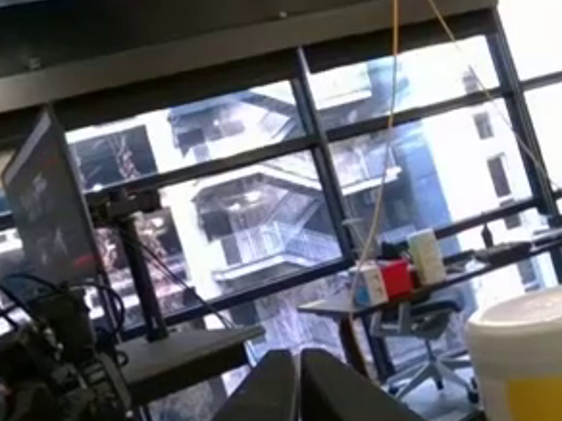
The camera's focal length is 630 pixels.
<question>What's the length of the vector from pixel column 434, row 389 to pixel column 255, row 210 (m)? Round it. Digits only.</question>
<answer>1.5</answer>
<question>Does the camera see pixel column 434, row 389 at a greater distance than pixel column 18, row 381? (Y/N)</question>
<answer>Y</answer>
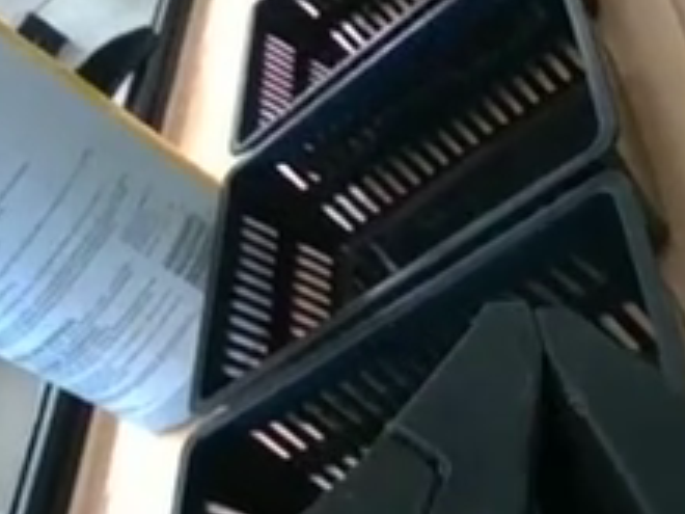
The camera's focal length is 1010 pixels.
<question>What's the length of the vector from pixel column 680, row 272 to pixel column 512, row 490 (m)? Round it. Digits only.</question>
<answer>0.2</answer>
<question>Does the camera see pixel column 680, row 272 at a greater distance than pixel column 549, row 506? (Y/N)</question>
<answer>Y</answer>
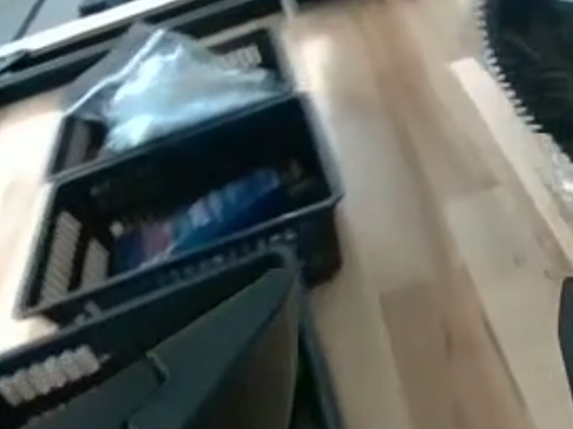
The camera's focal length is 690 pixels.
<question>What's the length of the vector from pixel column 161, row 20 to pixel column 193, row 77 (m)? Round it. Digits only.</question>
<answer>0.3</answer>
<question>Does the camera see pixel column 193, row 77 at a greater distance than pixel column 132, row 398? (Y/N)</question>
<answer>Y</answer>
